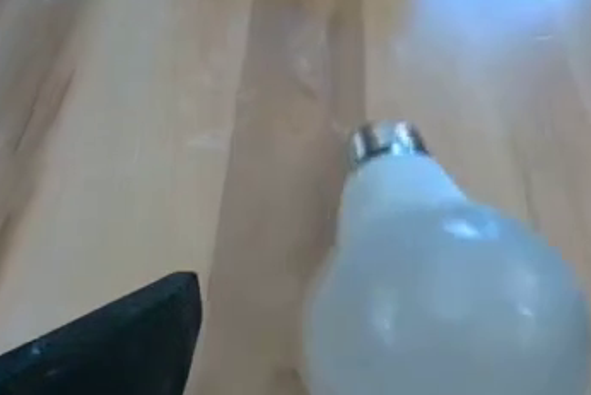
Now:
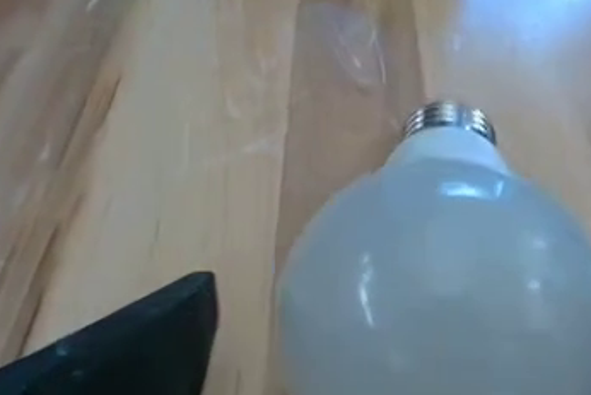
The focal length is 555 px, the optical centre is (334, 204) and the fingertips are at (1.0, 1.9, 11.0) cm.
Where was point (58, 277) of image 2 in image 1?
[11, 260]
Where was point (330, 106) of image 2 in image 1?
[276, 106]
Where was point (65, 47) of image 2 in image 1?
[23, 37]
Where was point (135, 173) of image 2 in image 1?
[87, 165]
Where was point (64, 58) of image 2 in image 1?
[21, 49]
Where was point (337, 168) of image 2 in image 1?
[280, 165]
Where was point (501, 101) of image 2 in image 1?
[434, 108]
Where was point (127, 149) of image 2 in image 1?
[79, 141]
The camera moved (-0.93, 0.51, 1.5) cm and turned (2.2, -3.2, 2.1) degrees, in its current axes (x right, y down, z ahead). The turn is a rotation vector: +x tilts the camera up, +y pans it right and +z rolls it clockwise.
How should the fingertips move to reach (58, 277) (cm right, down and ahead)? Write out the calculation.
In image 1: (11, 260)
Lens distortion: small, but the shift is too small to rely on once the turn is undone
Depth ~ 12.9 cm
Right of the camera = (x - centre x) * depth / focal length = (58 - 334) * 12.9 / 555 = -6.4 cm
Down from the camera = (y - centre y) * depth / focal length = (277 - 204) * 12.9 / 555 = 1.7 cm
Offset = (right, down, depth) - fingertips = (-6.4, 1.7, 12.9) - (1.0, 1.9, 11.0) = (-7.4, -0.2, 1.9) cm
Between the fingers? no
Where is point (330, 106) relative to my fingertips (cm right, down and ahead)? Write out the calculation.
In image 1: (276, 106)
Lens distortion: small
Corrected for the turn = (276, 106) rotated by (-2.2, 3.2, -2.1) degrees = (304, 130)
Parallax in x = 304 - 330 = -26 px
Pixels from centre = 304 - 334 = -30 px
Depth = (focal length * move right - pixels from centre * move ahead) / parallax = (555 * (-0.93) - (-30) * 1.5) / (-26) = (-516.15 - (-45)) / (-26) = -471.15 / (-26) = 18.1 cm
Right of the camera = (x - centre x) * depth / focal length = (330 - 334) * 18.1 / 555 = -0.1 cm
Down from the camera = (y - centre y) * depth / focal length = (106 - 204) * 18.1 / 555 = -3.2 cm
Offset = (right, down, depth) - fingertips = (-0.1, -3.2, 18.1) - (1.0, 1.9, 11.0) = (-1.1, -5.1, 7.1) cm
Between the fingers? no
